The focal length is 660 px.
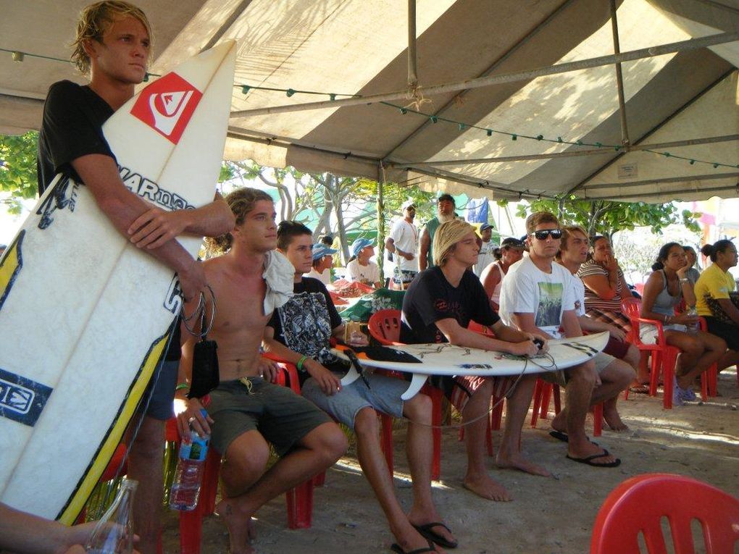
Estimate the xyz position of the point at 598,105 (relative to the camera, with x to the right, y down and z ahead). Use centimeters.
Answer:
(281, -211, 805)

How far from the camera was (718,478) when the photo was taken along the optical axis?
3723mm

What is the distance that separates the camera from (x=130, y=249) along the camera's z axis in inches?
80.3

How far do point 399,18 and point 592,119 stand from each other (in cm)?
385

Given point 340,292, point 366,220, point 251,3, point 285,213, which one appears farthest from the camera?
point 366,220

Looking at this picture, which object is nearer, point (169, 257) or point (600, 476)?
point (169, 257)

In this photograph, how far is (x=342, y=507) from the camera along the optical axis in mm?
3234

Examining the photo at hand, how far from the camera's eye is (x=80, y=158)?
1.89 meters

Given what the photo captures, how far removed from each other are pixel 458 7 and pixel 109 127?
423 centimetres

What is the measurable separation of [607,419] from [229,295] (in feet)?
10.4

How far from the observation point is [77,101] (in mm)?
1950

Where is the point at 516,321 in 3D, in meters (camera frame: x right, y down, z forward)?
(0.94, 0.29, 4.20)

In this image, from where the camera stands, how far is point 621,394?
6.06m

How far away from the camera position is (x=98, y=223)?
1.99 meters

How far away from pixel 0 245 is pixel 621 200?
27.4ft

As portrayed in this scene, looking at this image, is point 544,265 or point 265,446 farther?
point 544,265

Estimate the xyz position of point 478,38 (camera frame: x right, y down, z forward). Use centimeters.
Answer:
(100, -219, 602)

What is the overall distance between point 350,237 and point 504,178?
22.0m

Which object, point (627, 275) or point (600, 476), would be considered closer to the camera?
point (600, 476)

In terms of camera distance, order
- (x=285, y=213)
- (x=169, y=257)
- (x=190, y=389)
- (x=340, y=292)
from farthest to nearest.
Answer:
(x=285, y=213), (x=340, y=292), (x=190, y=389), (x=169, y=257)

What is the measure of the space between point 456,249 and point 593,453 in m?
1.55

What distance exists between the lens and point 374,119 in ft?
21.1

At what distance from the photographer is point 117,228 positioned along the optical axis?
78.2 inches
